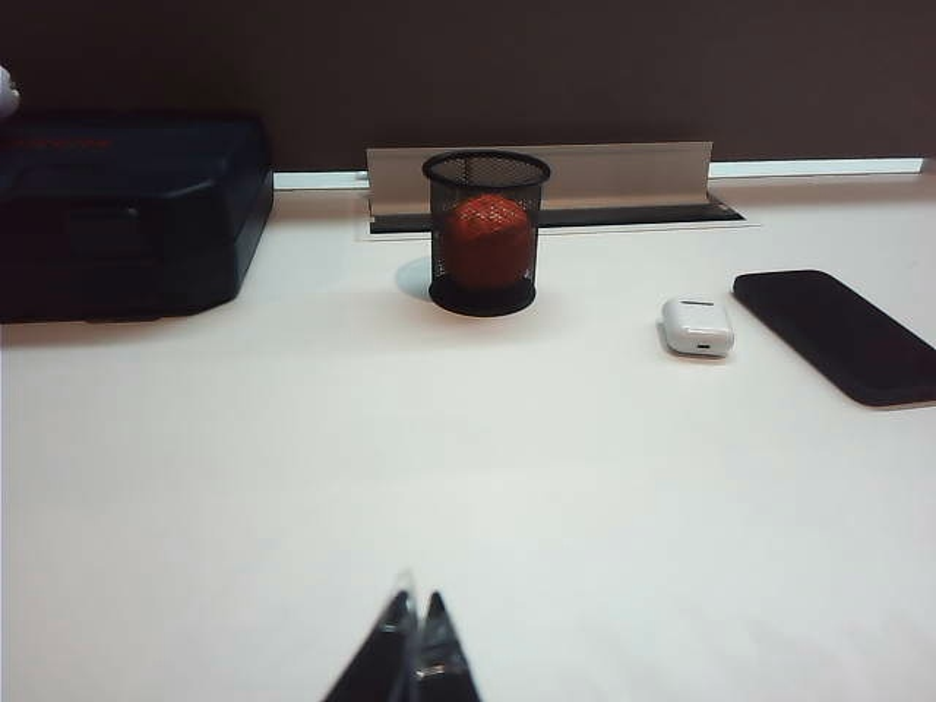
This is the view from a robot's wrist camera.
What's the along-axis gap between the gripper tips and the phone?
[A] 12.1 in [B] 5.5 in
[A] 12.1 in
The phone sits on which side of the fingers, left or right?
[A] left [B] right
[B] right
